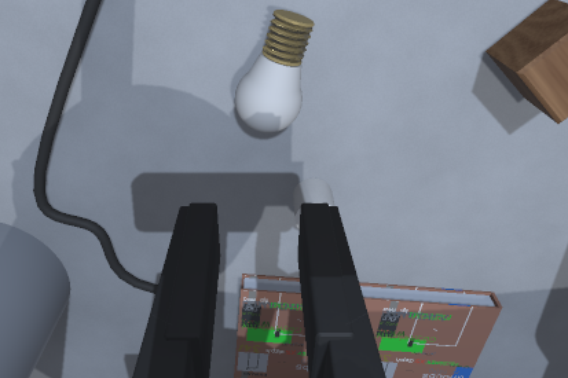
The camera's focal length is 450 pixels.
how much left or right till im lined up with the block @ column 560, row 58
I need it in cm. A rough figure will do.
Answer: 11 centimetres right
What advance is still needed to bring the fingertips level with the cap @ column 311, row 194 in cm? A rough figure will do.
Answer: 8 centimetres
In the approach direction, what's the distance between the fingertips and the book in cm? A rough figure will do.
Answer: 7 centimetres
